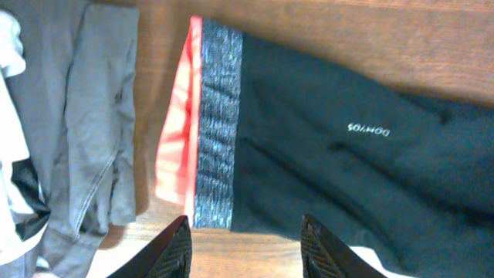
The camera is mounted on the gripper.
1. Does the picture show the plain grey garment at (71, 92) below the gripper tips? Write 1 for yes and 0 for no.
0
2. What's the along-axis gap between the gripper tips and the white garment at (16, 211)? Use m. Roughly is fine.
0.09 meters
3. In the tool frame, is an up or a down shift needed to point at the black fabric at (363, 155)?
down
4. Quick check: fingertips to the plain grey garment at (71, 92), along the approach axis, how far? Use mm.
150 millimeters
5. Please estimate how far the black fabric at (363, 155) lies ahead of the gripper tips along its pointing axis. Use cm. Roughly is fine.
16 centimeters
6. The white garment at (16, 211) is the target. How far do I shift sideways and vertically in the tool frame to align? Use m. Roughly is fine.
left: 0.19 meters, down: 0.07 meters
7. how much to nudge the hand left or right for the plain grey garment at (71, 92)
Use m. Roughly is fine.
left: 0.16 meters
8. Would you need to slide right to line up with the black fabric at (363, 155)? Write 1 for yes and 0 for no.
1
